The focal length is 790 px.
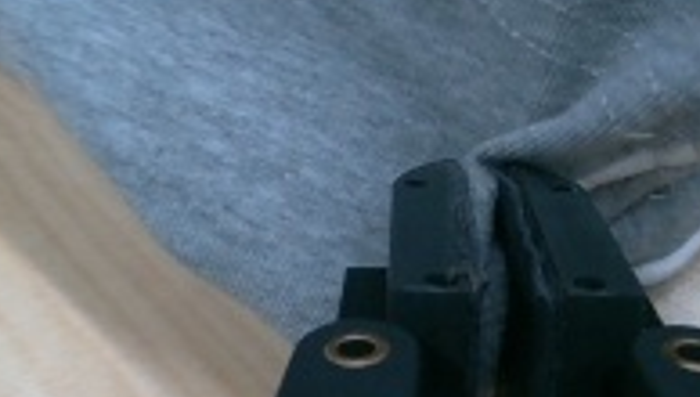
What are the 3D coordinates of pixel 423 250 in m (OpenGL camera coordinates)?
(0.008, -0.005, -0.079)

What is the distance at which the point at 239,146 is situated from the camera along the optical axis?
0.325ft

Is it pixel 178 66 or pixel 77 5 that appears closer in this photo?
pixel 178 66

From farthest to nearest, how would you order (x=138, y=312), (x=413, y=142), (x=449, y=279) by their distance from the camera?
(x=138, y=312), (x=413, y=142), (x=449, y=279)

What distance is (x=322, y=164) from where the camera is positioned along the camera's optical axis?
0.320 ft

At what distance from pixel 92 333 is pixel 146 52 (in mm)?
46

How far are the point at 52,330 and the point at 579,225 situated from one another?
8.7cm

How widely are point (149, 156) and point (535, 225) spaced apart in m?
0.05

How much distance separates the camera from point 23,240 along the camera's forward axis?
13.8 cm

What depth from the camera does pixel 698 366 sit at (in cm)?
6.6

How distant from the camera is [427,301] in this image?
0.242ft

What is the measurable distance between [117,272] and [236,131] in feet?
0.15

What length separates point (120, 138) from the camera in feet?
0.34

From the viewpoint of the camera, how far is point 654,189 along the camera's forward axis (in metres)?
0.10

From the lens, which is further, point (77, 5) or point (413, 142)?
point (77, 5)

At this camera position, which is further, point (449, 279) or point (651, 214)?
point (651, 214)

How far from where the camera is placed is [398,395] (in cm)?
6.3

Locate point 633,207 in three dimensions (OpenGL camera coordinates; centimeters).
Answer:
(3.7, -0.1, -9.9)

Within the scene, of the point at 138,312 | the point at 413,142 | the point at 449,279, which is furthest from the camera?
the point at 138,312

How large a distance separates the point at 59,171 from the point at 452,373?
9.6 centimetres

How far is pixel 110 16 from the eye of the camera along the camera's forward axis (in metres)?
0.13

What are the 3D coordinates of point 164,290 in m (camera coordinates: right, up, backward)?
(-0.030, -0.015, -0.129)
